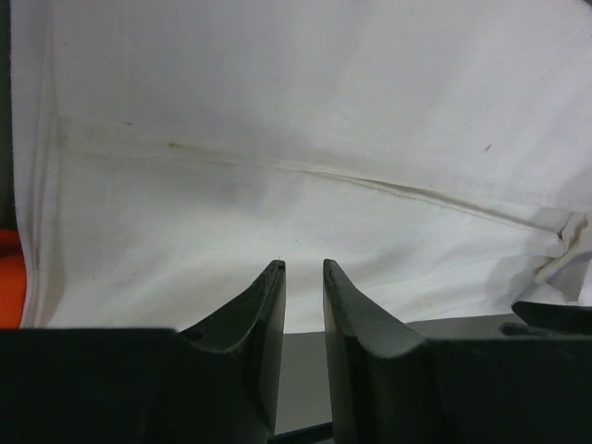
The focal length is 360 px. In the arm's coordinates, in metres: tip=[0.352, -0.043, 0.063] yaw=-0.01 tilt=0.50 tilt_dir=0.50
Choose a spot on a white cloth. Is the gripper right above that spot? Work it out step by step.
White cloth: pixel (403, 141)
Going straight down, the gripper lands at: (266, 215)
Error right in the image ≈ 0.078 m
Error up in the image ≈ 0.025 m
Image right, in the arm's axes = (cos(yaw), sin(yaw)) = (cos(-0.01), sin(-0.01)) = (1.000, -0.010)
Image up, in the arm's axes = (-sin(yaw), cos(yaw)) = (0.010, 1.000)
Move = error right * image right + error up * image up = 0.078 * (1.000, -0.010) + 0.025 * (0.010, 1.000) = (0.078, 0.024) m
New position = tip + move = (0.352, -0.043) + (0.078, 0.024) = (0.430, -0.019) m
Distance to move = sqrt(0.078^2 + 0.024^2) = 0.082 m
Lined up (within 0.02 m)? 0.082 >= 0.02, so no
